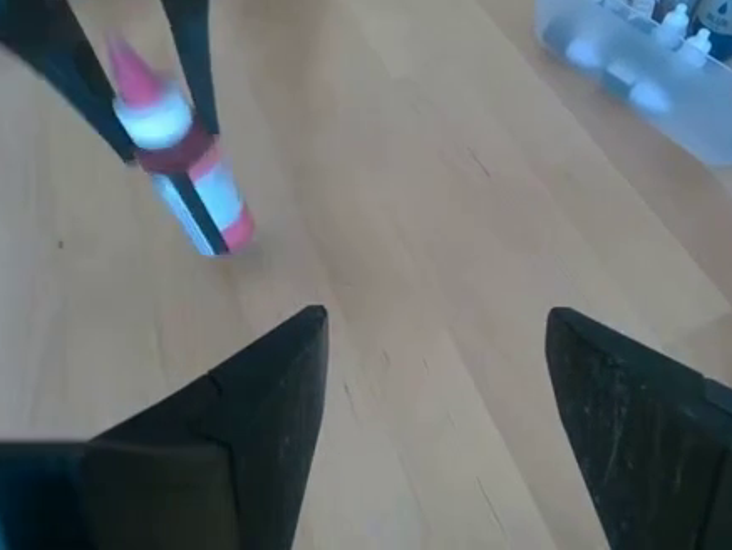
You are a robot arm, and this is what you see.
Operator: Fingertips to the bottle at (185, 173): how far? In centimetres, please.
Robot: About 16.8 cm straight-line.
